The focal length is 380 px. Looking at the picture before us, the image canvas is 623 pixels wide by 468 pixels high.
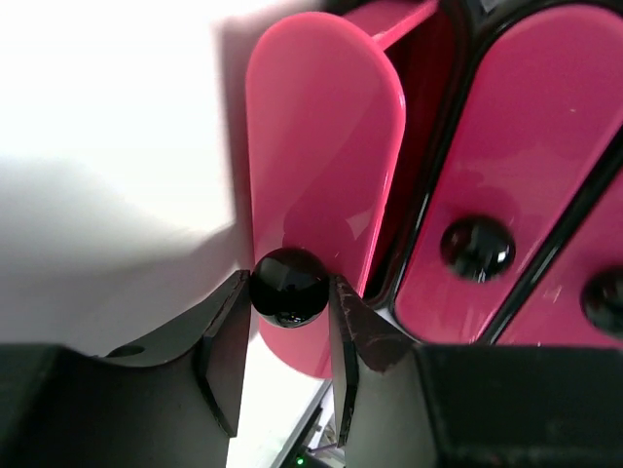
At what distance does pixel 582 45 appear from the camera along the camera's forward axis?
0.401 ft

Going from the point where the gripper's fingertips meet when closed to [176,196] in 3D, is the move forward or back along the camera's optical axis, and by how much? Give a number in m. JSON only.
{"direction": "back", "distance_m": 0.032}

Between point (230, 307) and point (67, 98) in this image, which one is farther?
point (230, 307)

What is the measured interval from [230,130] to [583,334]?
0.597 feet

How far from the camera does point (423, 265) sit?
0.643 feet

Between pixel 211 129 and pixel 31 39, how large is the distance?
56mm

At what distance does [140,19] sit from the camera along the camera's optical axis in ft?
0.27

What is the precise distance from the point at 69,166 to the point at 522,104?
0.15 metres

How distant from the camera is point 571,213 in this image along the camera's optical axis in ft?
0.50

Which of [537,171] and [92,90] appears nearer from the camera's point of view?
[92,90]

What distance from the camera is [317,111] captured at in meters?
0.11

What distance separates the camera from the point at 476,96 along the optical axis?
0.14 meters

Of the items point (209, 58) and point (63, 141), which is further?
point (209, 58)

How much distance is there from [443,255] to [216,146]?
11.4 cm

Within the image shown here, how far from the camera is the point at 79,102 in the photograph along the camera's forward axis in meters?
0.08

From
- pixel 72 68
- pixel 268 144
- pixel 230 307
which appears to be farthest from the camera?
pixel 268 144

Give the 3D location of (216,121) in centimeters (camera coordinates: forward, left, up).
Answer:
(12.0, 2.7, 3.6)

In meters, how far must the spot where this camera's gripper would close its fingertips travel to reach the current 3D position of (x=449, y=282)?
0.09

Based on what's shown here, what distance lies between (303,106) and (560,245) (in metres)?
0.13

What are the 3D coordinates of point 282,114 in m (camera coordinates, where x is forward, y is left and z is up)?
(0.119, 0.007, 0.038)

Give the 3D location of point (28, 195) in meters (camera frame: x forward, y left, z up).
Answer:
(0.076, 0.056, 0.009)

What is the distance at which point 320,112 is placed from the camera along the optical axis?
11.4 centimetres

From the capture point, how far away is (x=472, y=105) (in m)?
0.15

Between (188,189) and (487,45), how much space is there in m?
0.12

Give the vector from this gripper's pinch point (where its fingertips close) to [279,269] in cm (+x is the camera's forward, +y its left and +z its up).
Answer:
(-0.9, 0.4, 0.5)

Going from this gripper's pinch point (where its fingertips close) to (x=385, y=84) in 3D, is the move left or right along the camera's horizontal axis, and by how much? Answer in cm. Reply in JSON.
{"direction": "right", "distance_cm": 2.7}

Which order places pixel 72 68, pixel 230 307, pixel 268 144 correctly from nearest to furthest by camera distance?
pixel 72 68 < pixel 230 307 < pixel 268 144
